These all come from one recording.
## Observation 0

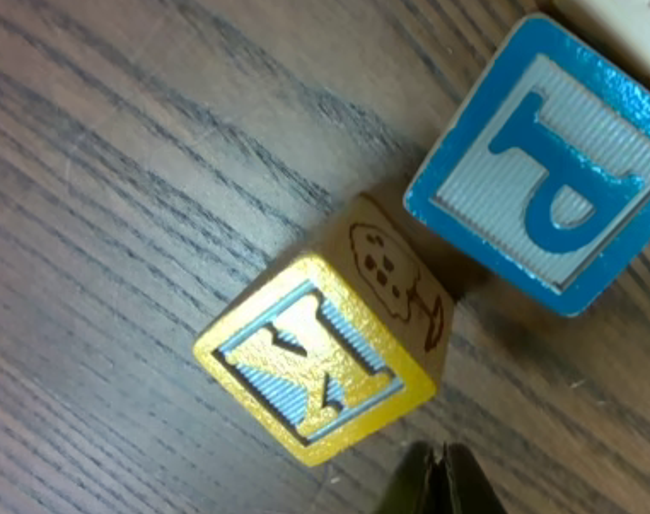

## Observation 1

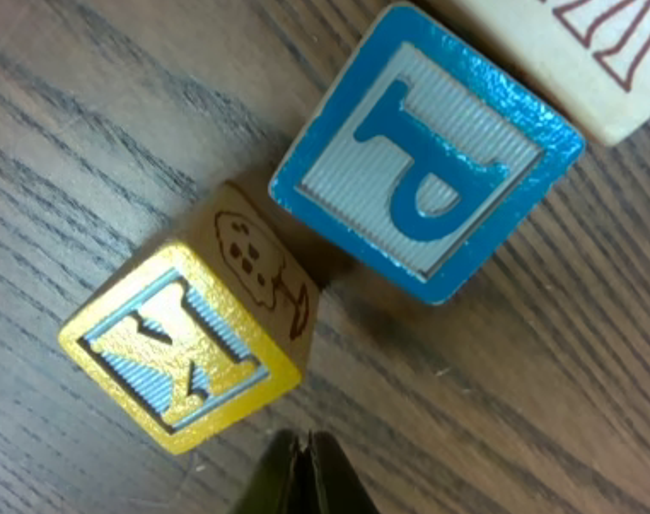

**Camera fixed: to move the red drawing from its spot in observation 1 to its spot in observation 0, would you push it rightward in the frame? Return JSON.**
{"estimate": "yes"}

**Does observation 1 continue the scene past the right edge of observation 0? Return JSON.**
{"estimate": "yes"}

